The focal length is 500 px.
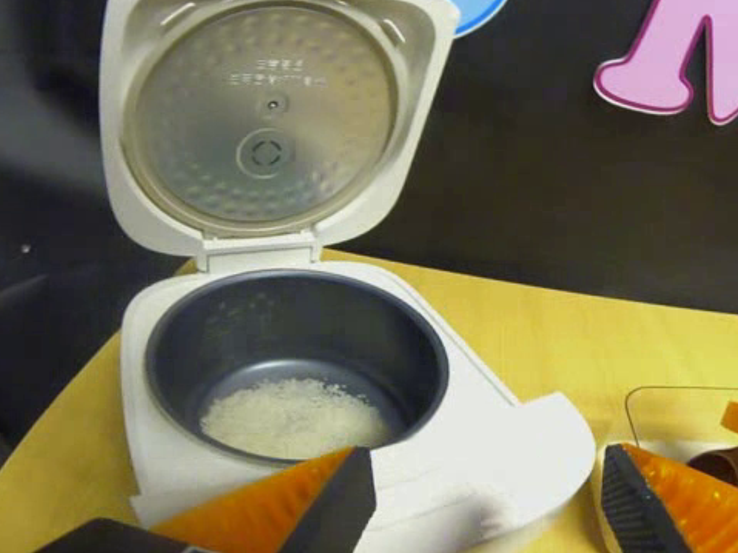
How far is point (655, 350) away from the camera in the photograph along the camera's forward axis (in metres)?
0.586

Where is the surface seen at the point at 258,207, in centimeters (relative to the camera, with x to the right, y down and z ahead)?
(-8.9, -6.0, 38.1)

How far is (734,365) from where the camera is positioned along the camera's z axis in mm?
555

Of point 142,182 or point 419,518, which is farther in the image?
point 142,182

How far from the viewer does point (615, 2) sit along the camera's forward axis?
363 millimetres

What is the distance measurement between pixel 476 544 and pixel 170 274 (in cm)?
71.1

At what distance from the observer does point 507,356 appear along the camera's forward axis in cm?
56.5

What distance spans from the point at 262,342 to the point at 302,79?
249mm

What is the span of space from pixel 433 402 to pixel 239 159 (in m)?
0.232

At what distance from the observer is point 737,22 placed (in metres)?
0.331

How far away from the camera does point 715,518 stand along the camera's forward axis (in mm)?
81

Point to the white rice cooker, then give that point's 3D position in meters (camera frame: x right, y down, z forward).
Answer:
(493, 439), at (0.056, 0.091, 0.221)

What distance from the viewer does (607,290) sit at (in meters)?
0.659

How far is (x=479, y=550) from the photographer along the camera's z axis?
178 millimetres

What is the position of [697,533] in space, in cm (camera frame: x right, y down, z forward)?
(6.6, 6.8, 7.7)

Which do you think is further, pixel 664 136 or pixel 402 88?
pixel 664 136

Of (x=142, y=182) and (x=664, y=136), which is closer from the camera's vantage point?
(x=142, y=182)

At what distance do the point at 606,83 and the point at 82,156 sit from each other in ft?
2.212
